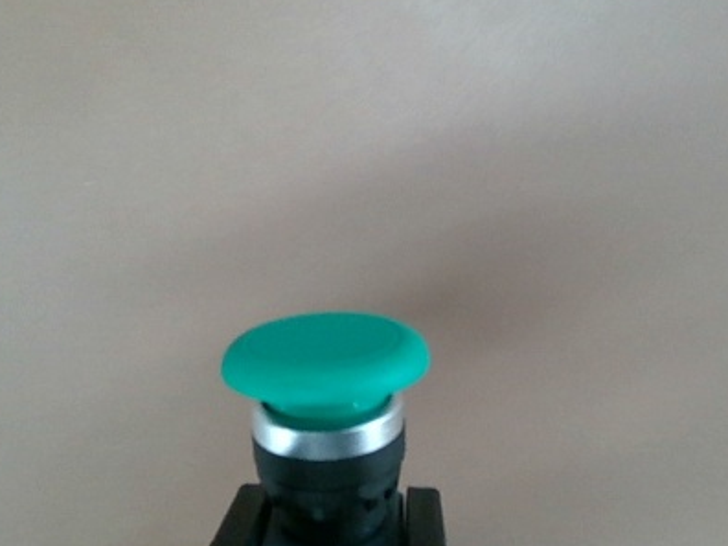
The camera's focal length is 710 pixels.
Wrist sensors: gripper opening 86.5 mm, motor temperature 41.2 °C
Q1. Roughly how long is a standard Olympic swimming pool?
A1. 50 metres

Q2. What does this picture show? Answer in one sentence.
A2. A green mushroom-shaped push button with a silver collar and a black body is seen against a plain beige-grey background.

Q3. What's the z-distance of the green button @ (326, 357) from the camera (millimetres)?
A3. roughly 131 mm

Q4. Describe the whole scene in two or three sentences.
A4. A push button with a wide, smooth green cap stands near the bottom of the view, with a silver ring and a black body beneath the cap. Dark pieces sit on either side of its base at the bottom edge. The rest of the view is a plain beige-grey surface with soft shadows.

Q5. Can you tell how far the spot at pixel (605, 416) is from the camera (millimetres)?
A5. roughly 446 mm

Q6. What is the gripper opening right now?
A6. 86.5 mm

Q7. I'm wondering how far the green button @ (326, 357) is from the spot at pixel (396, 455). (Unit: millimetres)
A7. roughly 22 mm

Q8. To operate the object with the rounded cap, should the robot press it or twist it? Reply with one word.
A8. Press

